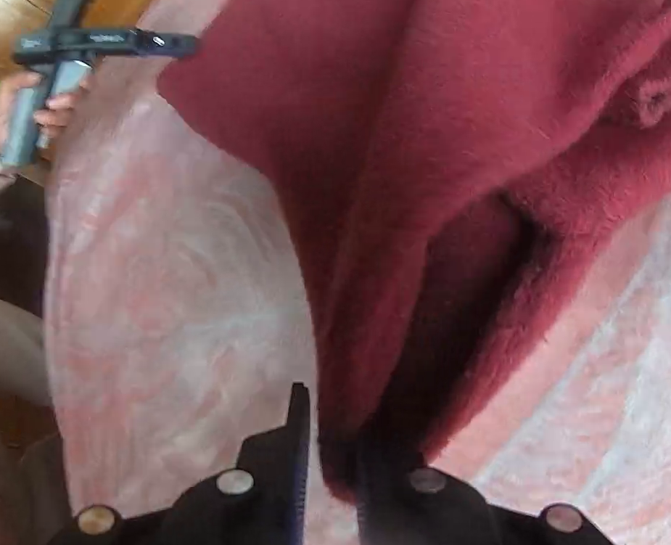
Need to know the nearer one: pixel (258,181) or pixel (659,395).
pixel (659,395)
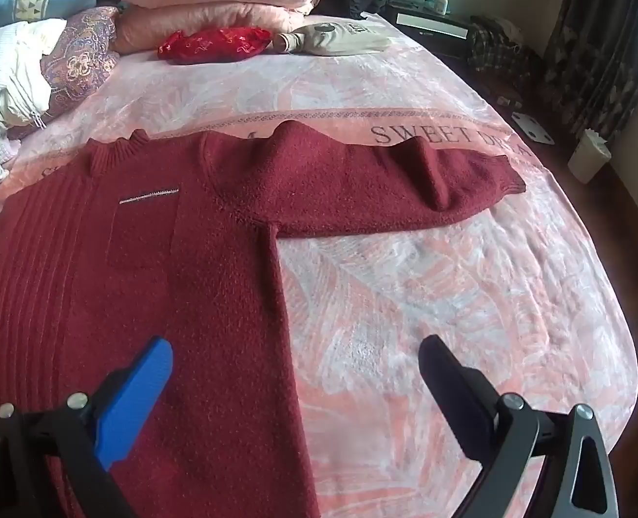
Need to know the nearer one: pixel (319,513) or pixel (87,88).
pixel (319,513)
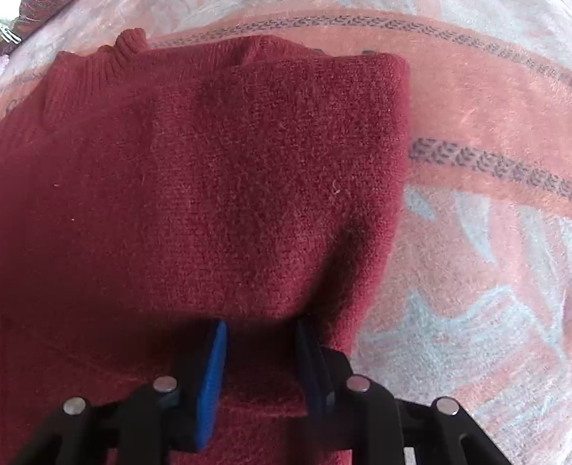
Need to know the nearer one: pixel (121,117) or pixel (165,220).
pixel (165,220)
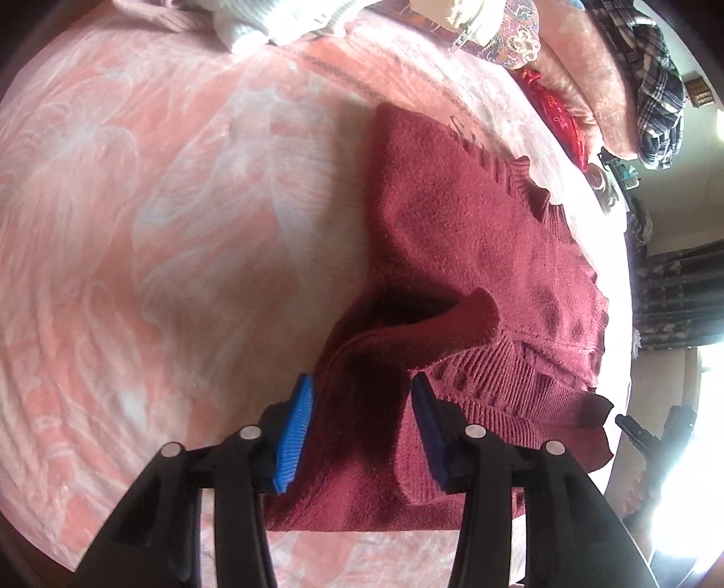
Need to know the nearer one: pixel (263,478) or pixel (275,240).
pixel (263,478)
